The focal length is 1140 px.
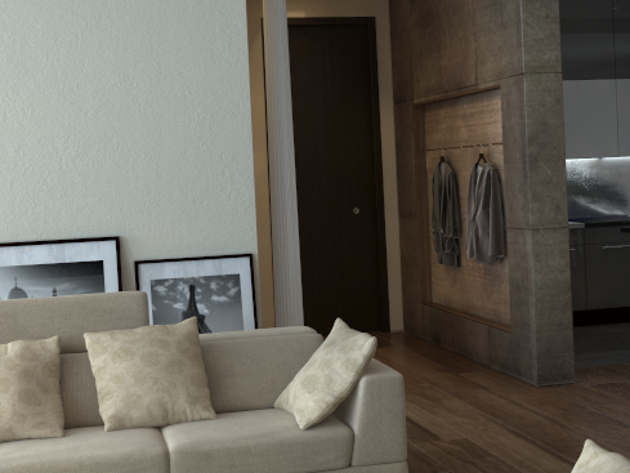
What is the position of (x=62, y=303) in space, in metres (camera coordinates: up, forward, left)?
(-0.30, 5.27, 1.15)

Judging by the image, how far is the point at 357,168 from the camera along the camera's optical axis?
1017cm

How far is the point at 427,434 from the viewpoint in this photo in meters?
6.26

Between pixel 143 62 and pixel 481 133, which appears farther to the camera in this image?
pixel 481 133

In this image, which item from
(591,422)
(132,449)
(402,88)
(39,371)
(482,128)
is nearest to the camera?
(132,449)

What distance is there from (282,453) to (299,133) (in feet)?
18.3

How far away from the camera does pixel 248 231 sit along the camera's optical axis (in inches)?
273

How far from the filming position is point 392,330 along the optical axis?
10.2 metres

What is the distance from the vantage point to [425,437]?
20.3ft

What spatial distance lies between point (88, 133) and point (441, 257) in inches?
134

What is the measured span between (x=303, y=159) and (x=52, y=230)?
3.72 meters

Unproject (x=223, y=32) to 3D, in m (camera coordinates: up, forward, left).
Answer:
(1.22, 6.84, 0.55)

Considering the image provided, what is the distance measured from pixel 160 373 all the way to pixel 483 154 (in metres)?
3.84

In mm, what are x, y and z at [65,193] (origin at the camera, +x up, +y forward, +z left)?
(249, 6685, 1445)

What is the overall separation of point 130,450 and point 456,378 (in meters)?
3.62

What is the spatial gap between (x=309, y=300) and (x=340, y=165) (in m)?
1.23

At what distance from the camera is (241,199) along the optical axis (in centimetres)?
691

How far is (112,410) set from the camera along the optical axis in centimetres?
499

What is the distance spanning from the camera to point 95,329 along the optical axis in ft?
17.3

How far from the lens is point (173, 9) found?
267 inches

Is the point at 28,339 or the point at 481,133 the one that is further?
the point at 481,133

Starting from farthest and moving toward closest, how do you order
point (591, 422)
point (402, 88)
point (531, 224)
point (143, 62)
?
point (402, 88) > point (531, 224) > point (143, 62) > point (591, 422)

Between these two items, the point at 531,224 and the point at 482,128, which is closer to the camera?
the point at 531,224
